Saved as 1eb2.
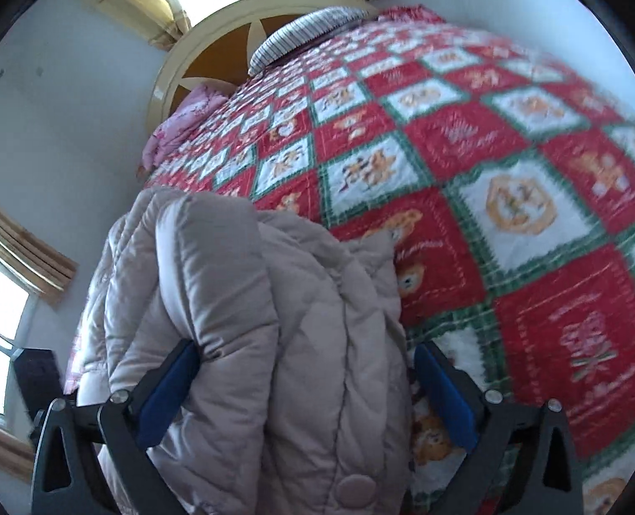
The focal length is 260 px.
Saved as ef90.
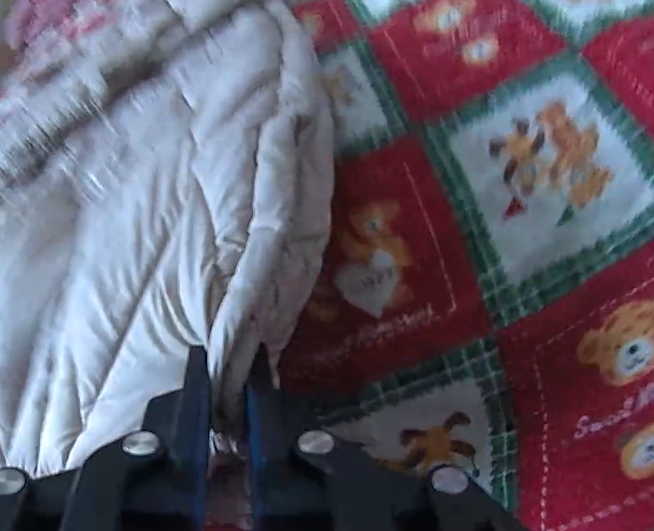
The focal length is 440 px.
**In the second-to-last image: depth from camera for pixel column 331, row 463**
74 millimeters.

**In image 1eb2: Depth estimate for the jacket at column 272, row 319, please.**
That's 97 millimeters.

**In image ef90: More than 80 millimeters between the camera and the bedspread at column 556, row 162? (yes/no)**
yes

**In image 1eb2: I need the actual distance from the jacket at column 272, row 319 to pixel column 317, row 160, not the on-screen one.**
approx 206 millimeters

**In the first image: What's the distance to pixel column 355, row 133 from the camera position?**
I'd estimate 250 millimeters.

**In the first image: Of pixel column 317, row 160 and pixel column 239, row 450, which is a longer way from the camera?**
Looks like pixel column 317, row 160.

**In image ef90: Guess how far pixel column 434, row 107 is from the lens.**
It's roughly 175 millimeters from the lens.

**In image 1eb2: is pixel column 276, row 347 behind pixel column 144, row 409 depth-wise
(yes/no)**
yes

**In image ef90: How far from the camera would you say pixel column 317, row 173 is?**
That's 163 millimeters.

